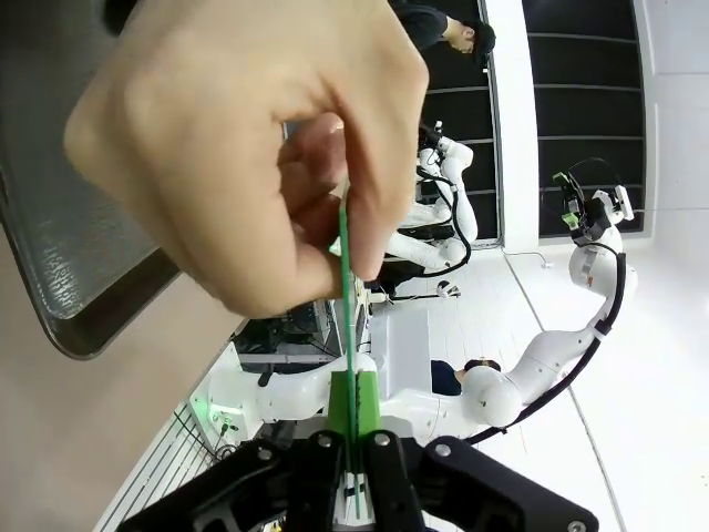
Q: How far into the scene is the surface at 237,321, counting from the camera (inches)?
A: 31.9 inches
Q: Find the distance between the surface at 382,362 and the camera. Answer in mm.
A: 2227 millimeters
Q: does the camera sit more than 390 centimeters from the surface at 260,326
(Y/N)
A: N
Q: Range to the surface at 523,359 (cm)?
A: 86.8 centimeters
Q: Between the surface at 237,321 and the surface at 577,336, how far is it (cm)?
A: 75.1 centimeters
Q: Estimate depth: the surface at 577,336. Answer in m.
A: 0.801 meters
